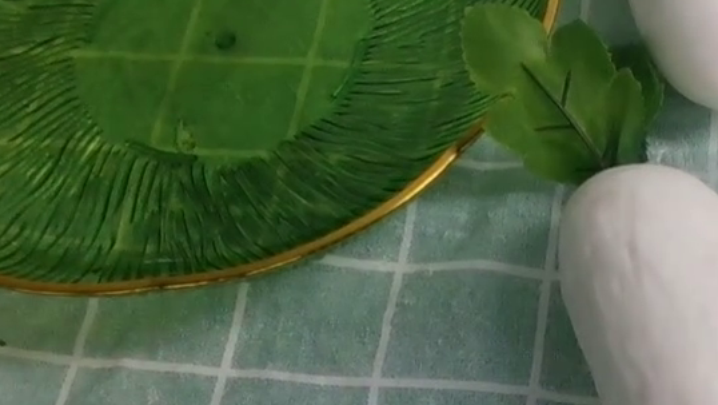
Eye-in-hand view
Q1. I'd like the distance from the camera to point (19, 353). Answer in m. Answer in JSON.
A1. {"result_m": 0.39}

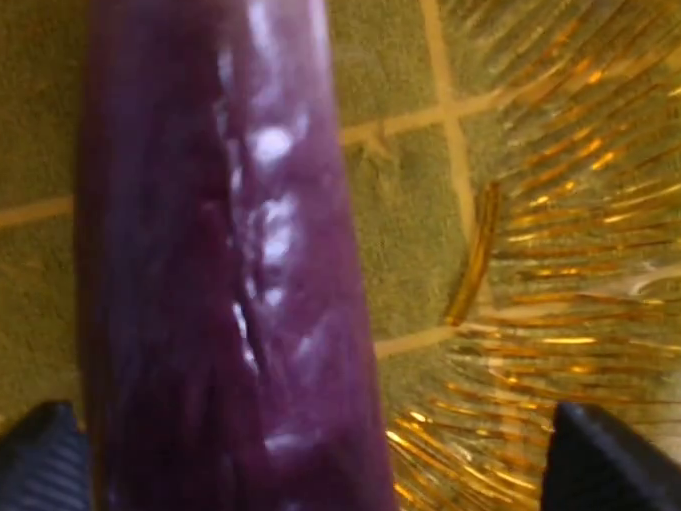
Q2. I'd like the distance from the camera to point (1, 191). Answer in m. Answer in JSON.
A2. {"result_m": 0.15}

